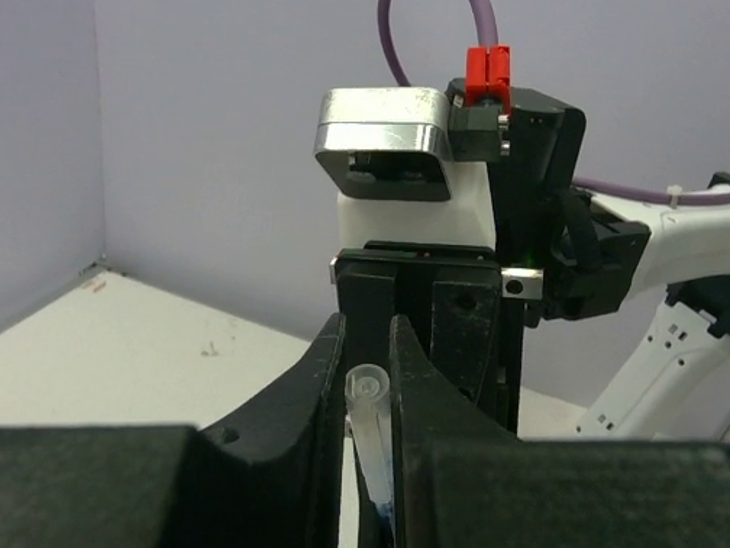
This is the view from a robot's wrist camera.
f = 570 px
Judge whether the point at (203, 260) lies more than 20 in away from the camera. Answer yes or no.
yes
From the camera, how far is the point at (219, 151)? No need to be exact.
86 cm
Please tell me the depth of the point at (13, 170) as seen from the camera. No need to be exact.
78 cm
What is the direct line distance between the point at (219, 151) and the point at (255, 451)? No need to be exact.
84 cm
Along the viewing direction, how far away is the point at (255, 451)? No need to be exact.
7 cm
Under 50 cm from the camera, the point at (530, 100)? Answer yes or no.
yes
